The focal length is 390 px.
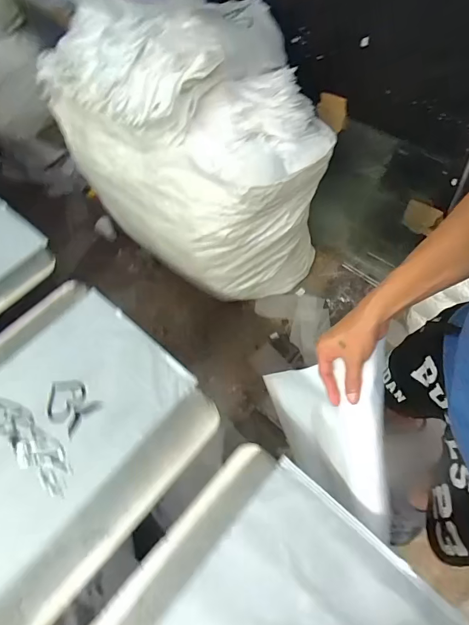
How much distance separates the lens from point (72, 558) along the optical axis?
1.712 feet

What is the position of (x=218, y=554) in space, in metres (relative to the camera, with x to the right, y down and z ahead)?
(-0.016, 0.293, 0.502)

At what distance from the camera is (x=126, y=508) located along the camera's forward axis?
21.33 inches

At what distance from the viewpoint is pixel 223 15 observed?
3.628ft

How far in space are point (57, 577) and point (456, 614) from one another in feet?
1.521

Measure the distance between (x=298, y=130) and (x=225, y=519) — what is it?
1.065 metres

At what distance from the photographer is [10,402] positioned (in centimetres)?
64.5

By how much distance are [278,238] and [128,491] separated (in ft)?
3.043

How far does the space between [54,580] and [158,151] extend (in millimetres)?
1026

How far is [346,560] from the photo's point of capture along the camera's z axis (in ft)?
1.562

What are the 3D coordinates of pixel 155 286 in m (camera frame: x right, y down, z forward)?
(-0.334, -0.124, 1.705)

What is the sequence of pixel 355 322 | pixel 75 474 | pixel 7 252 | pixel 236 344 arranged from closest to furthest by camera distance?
pixel 355 322 < pixel 75 474 < pixel 7 252 < pixel 236 344

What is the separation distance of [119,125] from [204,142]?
278 millimetres

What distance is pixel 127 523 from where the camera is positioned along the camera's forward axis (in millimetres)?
529

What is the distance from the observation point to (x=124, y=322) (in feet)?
2.223

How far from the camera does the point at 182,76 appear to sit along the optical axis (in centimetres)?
100.8

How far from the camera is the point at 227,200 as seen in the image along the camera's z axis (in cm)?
112.0

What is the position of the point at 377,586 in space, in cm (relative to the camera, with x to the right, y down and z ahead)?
(16.8, 31.3, 45.7)

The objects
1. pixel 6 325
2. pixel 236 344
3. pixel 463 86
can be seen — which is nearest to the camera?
pixel 6 325

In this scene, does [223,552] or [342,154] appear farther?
[342,154]

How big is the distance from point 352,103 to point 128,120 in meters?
0.697

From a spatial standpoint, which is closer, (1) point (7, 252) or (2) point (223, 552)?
(2) point (223, 552)
